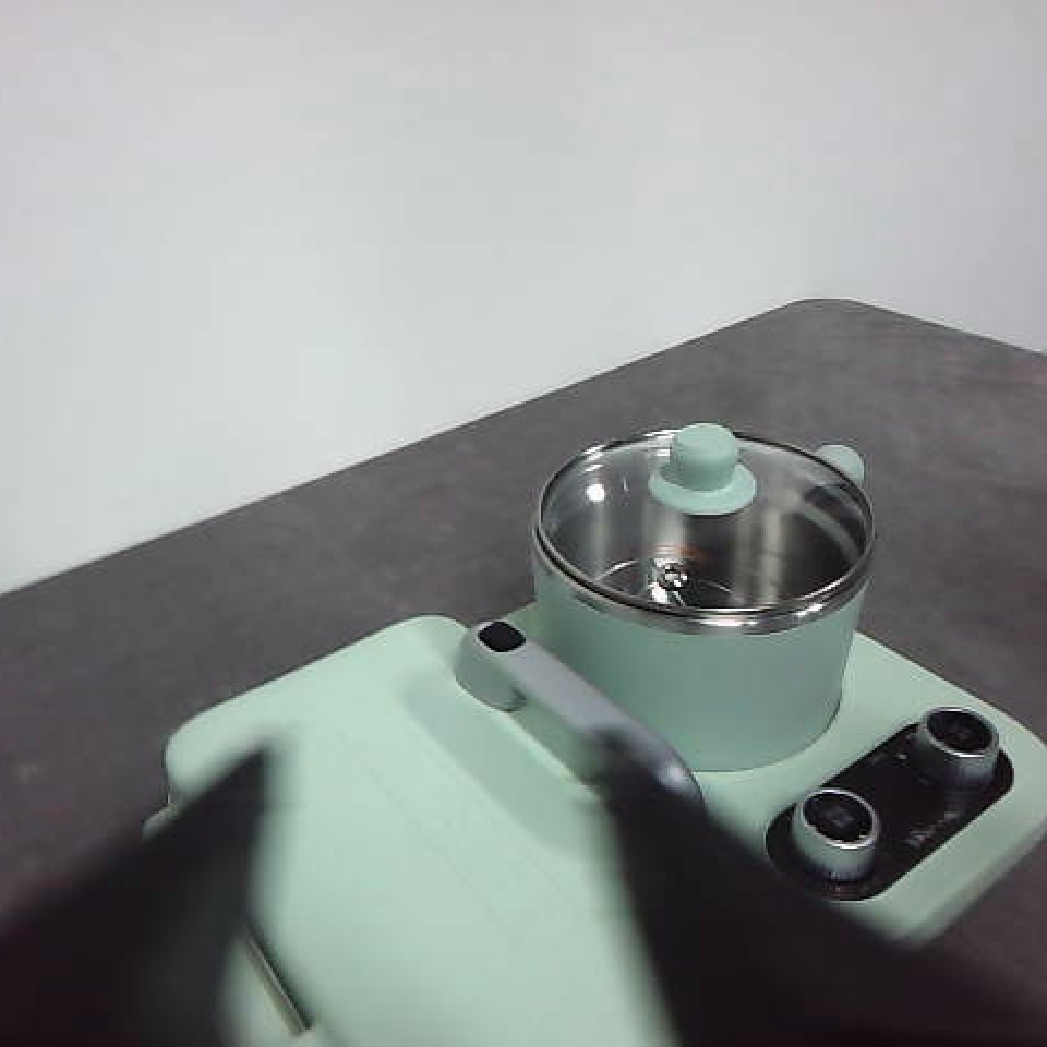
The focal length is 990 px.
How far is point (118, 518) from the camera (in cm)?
75.7
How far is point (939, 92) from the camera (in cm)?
110.6
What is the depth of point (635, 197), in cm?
91.6
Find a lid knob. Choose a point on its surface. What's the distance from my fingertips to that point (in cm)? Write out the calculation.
Where the fingertips would meet: pixel (445, 762), depth ≈ 12.3 cm
Lid knob: pixel (705, 480), depth ≈ 45.1 cm
Ahead = object depth - fingertip depth = 45.1 - 12.3 = 32.8 cm
Right of the fingertips ≈ 12.1 cm
Down from the fingertips ≈ -4.9 cm
Distance = √(ahead² + right² + down²) = √(32.8² + 12.1² + (-4.9)²) = 35.3 cm
